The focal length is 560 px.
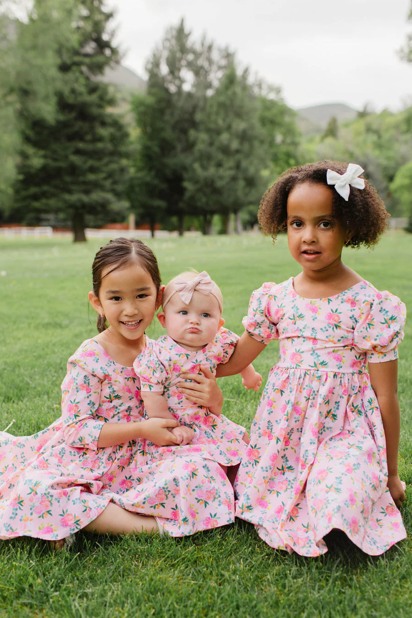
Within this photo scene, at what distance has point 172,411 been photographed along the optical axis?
8.39 ft

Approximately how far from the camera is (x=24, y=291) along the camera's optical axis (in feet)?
29.4

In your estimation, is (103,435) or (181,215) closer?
(103,435)

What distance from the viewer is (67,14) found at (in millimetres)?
23148

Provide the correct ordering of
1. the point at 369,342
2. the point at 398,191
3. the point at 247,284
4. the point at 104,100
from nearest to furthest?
1. the point at 369,342
2. the point at 247,284
3. the point at 104,100
4. the point at 398,191

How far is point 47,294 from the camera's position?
27.9 ft

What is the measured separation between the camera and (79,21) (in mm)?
26210

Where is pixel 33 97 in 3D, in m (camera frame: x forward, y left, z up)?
(23.25, 7.17, 8.79)

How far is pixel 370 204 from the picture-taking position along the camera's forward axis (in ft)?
7.47

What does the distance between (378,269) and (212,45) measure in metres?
28.3

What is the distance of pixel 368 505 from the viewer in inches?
80.9

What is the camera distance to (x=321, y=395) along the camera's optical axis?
7.42ft

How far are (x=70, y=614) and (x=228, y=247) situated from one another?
18.8m

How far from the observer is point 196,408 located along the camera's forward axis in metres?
2.56

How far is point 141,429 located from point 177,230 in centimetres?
4055

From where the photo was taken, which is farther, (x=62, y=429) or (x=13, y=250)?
(x=13, y=250)

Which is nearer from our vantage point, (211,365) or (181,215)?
(211,365)

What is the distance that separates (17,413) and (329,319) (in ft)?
7.08

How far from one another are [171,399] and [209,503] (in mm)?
486

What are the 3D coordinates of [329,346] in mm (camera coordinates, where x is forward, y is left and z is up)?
(2307, -507, -153)

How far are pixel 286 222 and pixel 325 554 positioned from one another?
1379 millimetres

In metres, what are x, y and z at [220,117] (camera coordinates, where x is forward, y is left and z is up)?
(34.21, -0.90, 11.68)

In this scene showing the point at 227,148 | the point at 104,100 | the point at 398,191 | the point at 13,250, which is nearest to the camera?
the point at 13,250
